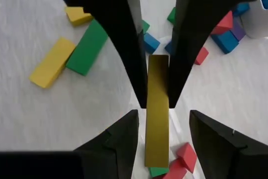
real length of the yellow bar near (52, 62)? 7.8 cm
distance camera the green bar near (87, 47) 24.0 cm
